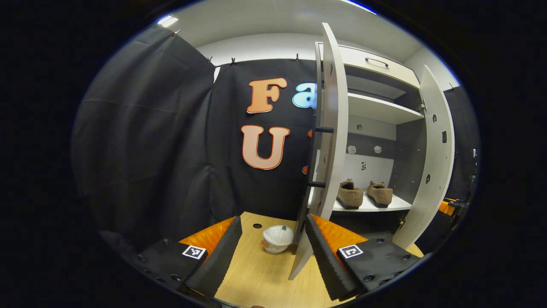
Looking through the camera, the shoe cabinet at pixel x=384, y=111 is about 464 millimetres away.
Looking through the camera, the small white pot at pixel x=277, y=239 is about 468 millimetres away.
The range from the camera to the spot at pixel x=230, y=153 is 1002 millimetres.
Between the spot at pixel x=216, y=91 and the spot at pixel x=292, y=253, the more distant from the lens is the spot at pixel x=216, y=91.
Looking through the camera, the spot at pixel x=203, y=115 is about 863 millimetres away.
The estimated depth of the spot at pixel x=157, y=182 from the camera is 549 millimetres.
